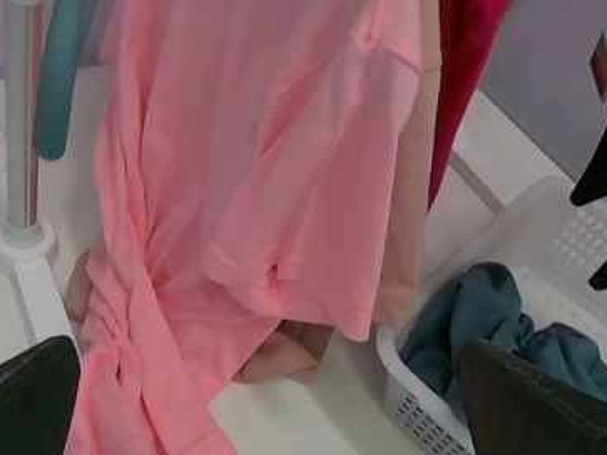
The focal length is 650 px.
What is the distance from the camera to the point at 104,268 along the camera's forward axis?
53.5 cm

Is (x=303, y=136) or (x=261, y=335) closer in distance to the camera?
(x=303, y=136)

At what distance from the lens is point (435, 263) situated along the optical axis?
713 mm

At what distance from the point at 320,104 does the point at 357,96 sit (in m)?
0.024

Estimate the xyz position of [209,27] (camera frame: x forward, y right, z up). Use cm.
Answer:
(49.3, -7.0, 14.8)

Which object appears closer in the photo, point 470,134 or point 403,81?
point 403,81

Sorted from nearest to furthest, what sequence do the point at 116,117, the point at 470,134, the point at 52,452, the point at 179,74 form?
the point at 52,452, the point at 179,74, the point at 116,117, the point at 470,134

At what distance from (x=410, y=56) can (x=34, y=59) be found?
25.3cm

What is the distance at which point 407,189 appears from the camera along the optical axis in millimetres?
414

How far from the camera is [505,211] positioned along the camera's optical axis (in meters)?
0.638

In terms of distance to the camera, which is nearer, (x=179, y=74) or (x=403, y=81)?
(x=403, y=81)

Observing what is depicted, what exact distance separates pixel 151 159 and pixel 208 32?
4.80 inches

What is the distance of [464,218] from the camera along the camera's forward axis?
0.774 metres

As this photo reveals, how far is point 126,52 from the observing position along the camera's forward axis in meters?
0.557

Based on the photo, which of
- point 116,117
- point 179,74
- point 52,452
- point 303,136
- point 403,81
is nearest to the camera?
point 52,452

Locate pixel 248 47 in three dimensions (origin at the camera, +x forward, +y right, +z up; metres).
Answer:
(0.458, -0.038, 0.123)

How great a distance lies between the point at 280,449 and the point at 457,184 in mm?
427

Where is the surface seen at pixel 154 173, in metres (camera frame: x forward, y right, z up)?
(0.557, -0.127, 0.046)

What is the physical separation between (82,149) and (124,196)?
180 mm

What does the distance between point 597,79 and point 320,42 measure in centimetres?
15.9

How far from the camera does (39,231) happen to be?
564 mm

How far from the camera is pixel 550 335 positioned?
525 millimetres

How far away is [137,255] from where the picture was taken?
20.71 inches
